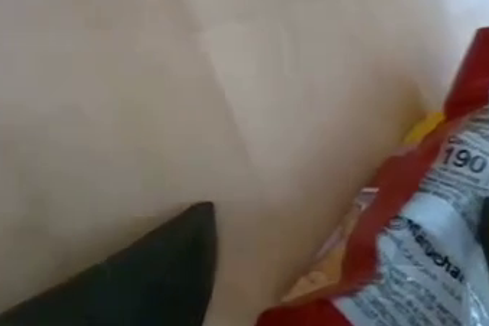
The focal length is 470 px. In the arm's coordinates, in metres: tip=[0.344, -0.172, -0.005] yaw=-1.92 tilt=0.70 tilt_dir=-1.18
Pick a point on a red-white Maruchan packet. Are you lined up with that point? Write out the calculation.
Red-white Maruchan packet: pixel (433, 250)
Spot straight below the gripper: (347, 229)
Offset right in the picture ≈ 0.006 m
Offset up in the picture ≈ -0.003 m
Picture right, in the arm's axes = (cos(yaw), sin(yaw)) = (cos(-1.92), sin(-1.92)) = (-0.342, -0.940)
Picture up, in the arm's axes = (-sin(yaw), cos(yaw)) = (0.940, -0.342)
Move = offset right × picture right + offset up × picture up = 0.006 × (-0.342, -0.940) + (-0.003) × (0.940, -0.342) = (-0.005, -0.005) m
New position = tip + move = (0.344, -0.172) + (-0.005, -0.005) = (0.339, -0.177) m
Distance to move = √((-0.005)² + (-0.005)²) = 0.007 m
Lined up (within 0.02 m)? 0.007 < 0.02, so yes
